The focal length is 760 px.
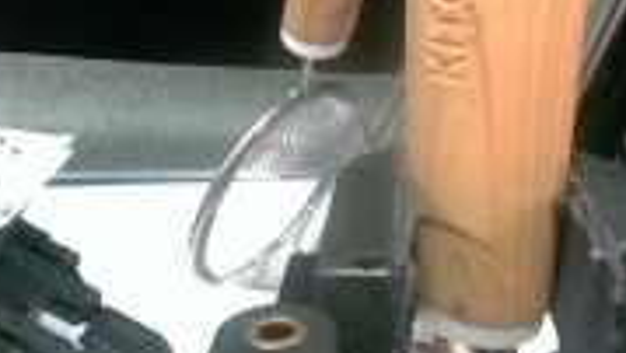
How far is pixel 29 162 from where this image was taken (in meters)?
0.317

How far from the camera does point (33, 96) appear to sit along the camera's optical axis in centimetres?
138.3

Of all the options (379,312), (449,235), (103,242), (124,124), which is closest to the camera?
(379,312)

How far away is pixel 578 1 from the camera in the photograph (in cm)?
8.7

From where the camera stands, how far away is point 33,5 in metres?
1.359

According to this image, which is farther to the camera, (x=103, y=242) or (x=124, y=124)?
(x=124, y=124)

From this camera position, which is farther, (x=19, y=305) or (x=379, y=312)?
(x=19, y=305)

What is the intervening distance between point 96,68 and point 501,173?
1455 mm

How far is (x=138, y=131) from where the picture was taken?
4.501 feet

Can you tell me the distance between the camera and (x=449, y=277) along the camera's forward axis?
98mm

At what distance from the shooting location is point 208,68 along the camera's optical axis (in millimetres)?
1531

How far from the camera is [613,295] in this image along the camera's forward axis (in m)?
0.074

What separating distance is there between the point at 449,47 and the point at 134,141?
1.304 metres

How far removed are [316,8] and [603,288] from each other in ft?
0.363

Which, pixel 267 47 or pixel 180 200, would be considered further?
pixel 267 47

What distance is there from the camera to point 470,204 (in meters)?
0.093

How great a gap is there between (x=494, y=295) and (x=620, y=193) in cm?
2.1

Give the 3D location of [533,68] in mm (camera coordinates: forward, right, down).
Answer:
(87, 26, -13)

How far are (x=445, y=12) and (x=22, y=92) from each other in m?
1.404

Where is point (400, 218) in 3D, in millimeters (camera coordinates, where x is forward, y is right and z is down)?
(88, 10, 5)

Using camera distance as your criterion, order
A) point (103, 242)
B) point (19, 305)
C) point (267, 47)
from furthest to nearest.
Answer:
1. point (267, 47)
2. point (103, 242)
3. point (19, 305)

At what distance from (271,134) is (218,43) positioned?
4.381 feet

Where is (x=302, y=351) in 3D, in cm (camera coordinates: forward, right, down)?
(7.0, -0.1, 1.6)
